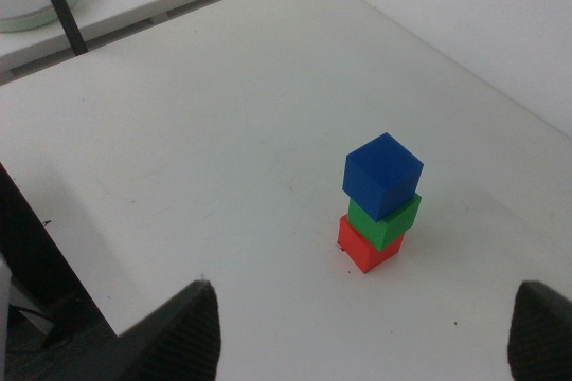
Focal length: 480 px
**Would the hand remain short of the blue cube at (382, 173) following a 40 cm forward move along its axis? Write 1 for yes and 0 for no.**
0

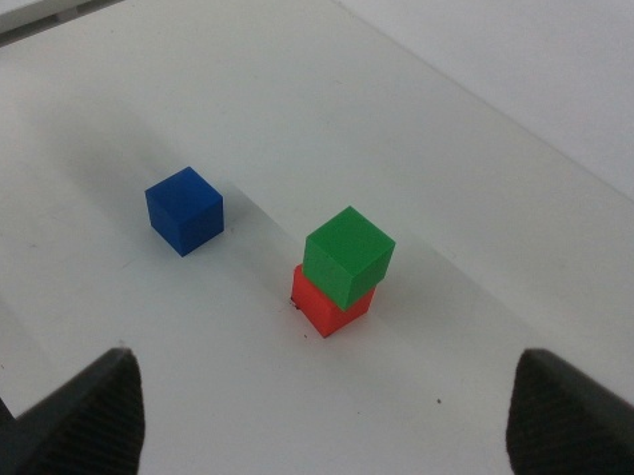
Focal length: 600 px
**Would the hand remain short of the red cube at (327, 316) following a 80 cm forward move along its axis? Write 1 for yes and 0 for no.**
0

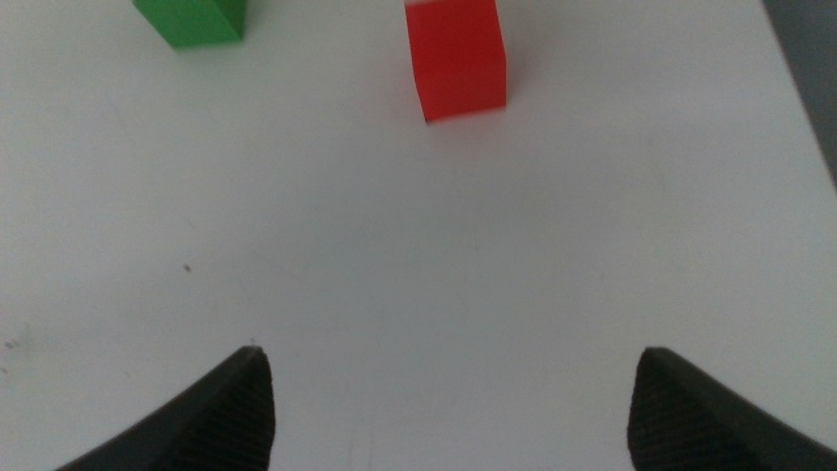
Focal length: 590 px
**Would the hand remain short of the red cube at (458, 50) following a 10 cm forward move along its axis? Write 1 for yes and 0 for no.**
1

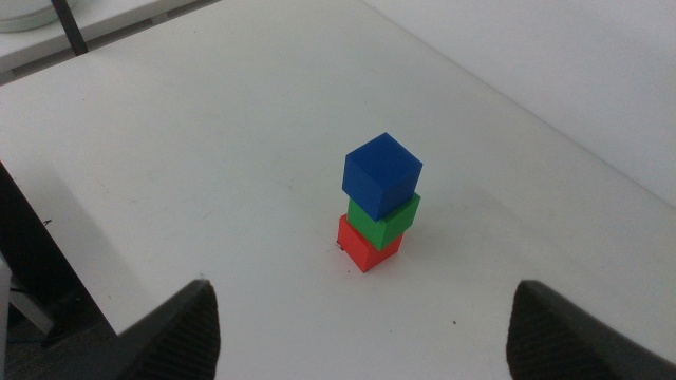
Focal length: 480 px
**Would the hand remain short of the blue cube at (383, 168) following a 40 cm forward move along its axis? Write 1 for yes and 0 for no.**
0

